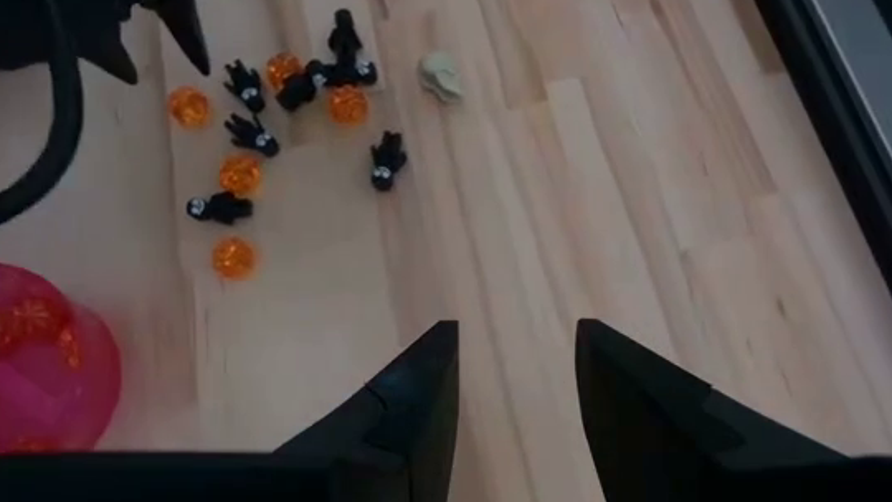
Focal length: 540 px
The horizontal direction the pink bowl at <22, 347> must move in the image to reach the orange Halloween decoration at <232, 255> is right.
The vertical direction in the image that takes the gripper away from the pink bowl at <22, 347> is up.
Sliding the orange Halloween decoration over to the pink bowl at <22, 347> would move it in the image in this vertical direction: down.
